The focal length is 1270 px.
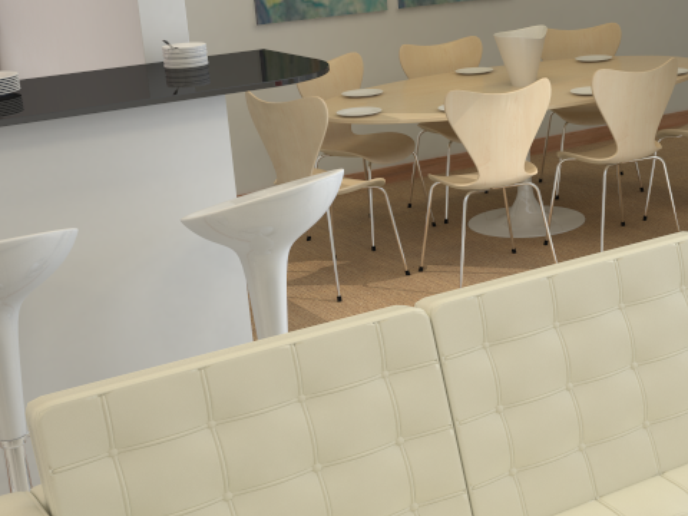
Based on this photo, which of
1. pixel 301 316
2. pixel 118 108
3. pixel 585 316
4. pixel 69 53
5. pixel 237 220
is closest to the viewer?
pixel 585 316

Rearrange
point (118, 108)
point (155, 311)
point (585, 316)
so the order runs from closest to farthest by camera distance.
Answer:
point (585, 316) < point (118, 108) < point (155, 311)

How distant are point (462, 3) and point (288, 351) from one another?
5609 millimetres

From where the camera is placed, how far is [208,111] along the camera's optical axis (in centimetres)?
375

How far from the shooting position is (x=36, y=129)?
3.54 meters

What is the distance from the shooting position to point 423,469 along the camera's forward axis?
2515mm

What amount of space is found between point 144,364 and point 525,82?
10.3 ft

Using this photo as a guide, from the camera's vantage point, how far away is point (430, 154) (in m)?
7.81

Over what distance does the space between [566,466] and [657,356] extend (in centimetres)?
34

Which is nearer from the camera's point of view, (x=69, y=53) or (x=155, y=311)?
(x=155, y=311)

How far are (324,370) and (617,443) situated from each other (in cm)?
71

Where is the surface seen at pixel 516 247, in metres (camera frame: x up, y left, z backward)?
(0.05, -0.85, -6.18)

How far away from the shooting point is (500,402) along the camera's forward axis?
2613mm

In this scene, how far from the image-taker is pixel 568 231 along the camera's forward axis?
251 inches

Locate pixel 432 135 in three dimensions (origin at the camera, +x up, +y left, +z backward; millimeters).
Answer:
(753, -543, -7789)

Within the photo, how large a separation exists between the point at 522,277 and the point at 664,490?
56cm

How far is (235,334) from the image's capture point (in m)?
3.95

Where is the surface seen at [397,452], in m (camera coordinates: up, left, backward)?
(-0.38, -0.11, -2.50)

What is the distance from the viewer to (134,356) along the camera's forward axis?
3.81m

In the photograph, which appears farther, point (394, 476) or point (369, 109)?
point (369, 109)

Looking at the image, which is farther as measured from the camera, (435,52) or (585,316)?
(435,52)

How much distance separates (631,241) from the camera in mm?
6102

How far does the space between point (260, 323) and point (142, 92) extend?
736mm
